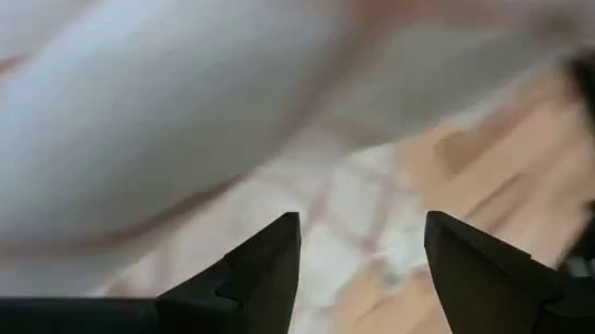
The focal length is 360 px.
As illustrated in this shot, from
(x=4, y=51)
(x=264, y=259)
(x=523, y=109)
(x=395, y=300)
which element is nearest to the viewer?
(x=264, y=259)

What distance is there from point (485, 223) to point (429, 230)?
0.365 meters

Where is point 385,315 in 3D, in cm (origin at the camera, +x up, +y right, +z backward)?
(-13.6, 8.1, -32.3)

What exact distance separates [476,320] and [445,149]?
0.356 meters

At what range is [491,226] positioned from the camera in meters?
0.411

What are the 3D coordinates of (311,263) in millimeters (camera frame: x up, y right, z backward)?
(-80, 12, -298)

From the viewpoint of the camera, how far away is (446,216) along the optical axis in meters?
0.095

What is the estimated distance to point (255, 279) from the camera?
6.5 cm

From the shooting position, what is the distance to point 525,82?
0.500m

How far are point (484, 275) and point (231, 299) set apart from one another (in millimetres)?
48

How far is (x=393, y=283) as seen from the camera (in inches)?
13.10

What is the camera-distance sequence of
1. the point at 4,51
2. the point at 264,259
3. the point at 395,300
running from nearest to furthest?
1. the point at 264,259
2. the point at 4,51
3. the point at 395,300

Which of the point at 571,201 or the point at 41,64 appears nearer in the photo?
the point at 41,64

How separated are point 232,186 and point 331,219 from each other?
9.4 cm

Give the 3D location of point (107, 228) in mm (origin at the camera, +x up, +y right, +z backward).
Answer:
(-38, -119, -232)

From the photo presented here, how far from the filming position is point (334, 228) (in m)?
0.314

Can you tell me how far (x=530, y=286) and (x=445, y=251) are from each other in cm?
2.7

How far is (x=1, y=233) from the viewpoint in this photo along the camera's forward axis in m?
0.206

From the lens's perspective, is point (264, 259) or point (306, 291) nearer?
point (264, 259)

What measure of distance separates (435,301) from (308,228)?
0.537 feet

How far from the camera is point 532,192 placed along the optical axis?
1.514ft

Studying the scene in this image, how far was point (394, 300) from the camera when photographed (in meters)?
0.330
